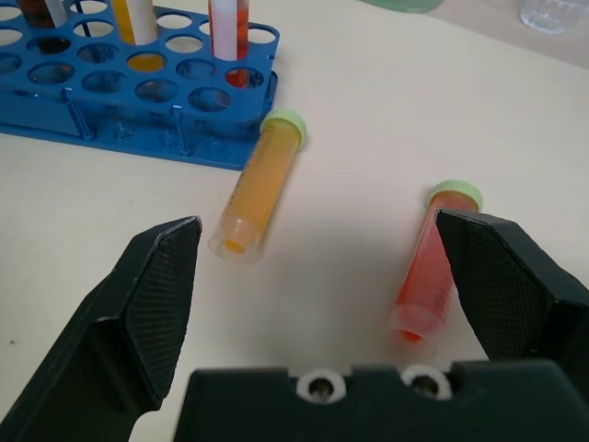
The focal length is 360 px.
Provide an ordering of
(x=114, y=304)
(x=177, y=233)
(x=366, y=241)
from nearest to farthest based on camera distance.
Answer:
(x=114, y=304), (x=177, y=233), (x=366, y=241)

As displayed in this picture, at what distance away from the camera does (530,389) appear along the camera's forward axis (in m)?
0.049

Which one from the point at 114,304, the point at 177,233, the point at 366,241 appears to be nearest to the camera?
the point at 114,304

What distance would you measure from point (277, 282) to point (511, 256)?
155 mm

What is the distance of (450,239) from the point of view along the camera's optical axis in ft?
0.313

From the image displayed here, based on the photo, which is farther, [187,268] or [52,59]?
[52,59]

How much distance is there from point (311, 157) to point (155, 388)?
22.6cm

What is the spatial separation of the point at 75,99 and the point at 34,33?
2.95 inches

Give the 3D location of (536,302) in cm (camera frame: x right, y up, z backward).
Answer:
(4.3, -1.4, -6.2)

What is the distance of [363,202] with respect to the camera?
0.257 meters

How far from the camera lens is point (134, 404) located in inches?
2.62

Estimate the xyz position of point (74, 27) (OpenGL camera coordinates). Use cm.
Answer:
(-15.9, 14.3, -26.6)

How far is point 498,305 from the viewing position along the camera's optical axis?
0.241 ft

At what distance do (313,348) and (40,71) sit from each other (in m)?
0.246

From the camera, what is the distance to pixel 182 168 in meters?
0.255

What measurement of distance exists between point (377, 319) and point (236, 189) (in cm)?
11.5

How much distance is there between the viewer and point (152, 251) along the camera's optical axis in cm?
7.2

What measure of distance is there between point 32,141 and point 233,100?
0.144 metres

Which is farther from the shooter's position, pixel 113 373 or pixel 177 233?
pixel 177 233

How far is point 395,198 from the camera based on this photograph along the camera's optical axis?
26.4cm

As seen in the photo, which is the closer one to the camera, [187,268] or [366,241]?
[187,268]

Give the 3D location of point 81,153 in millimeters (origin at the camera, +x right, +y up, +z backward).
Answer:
(-144, 46, -250)

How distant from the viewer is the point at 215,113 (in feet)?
0.751
